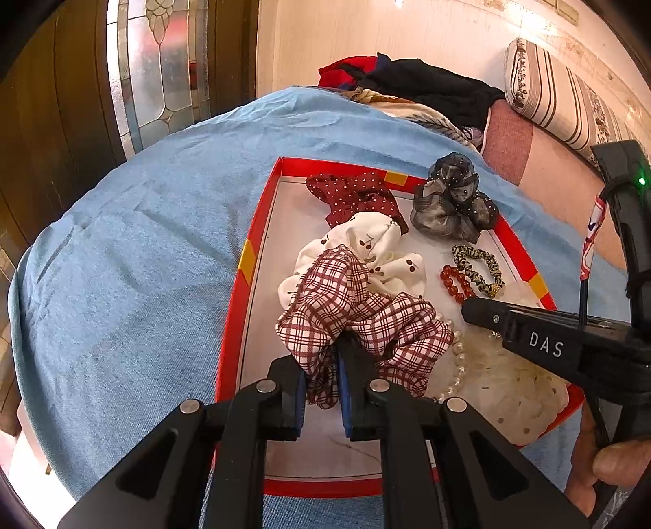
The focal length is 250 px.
Seen from the camera, point x=441, y=95 lies at a depth of 18.8 in.
A straight line from point x=441, y=95 to point x=162, y=194 would be 26.2 in long.
Of point x=244, y=73 and point x=184, y=376, the more distant from the viewpoint is point x=244, y=73.
